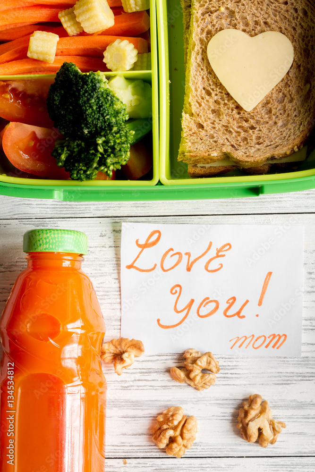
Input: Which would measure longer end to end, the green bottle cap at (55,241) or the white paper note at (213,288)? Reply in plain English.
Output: the white paper note
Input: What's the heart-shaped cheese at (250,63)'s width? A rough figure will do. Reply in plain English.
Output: The heart-shaped cheese at (250,63): about 2 inches.
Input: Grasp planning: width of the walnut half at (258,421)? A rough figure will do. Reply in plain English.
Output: Around 1 inch, I'd say.
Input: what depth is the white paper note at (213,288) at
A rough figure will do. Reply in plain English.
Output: Approximately 12 inches.
